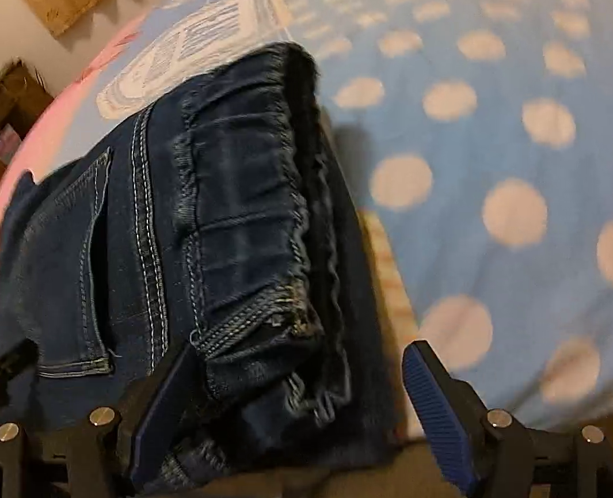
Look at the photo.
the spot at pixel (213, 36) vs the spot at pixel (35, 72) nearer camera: the spot at pixel (213, 36)
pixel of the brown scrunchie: not visible
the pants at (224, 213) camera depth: 131 millimeters
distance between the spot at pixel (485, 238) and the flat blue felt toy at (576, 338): not in frame
